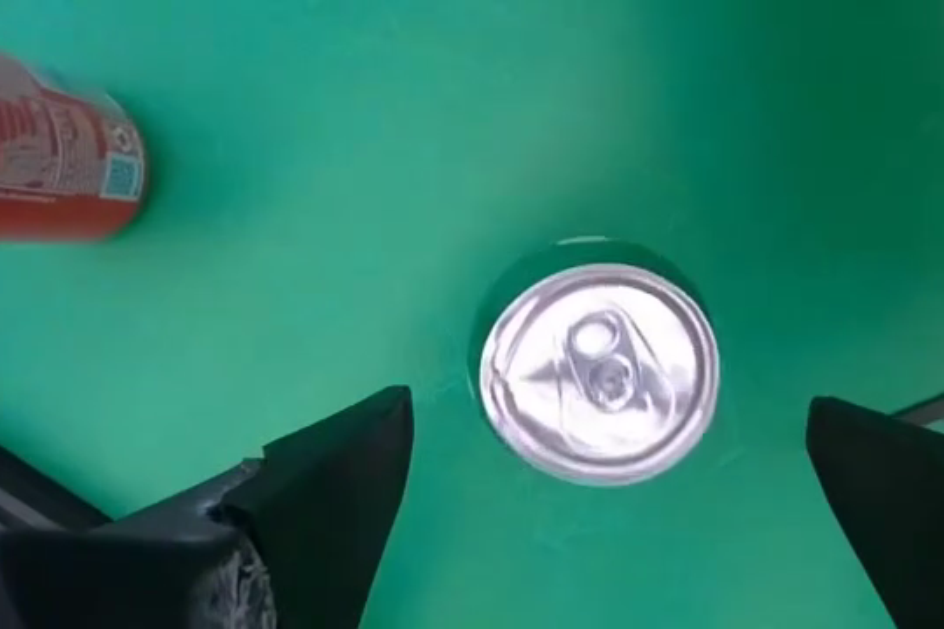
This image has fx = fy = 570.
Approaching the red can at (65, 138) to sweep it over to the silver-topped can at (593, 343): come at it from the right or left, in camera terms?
left
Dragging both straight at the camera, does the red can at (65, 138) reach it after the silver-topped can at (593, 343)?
yes
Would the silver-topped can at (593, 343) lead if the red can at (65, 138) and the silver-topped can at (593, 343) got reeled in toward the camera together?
yes
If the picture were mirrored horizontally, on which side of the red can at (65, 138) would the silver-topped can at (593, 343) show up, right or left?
left
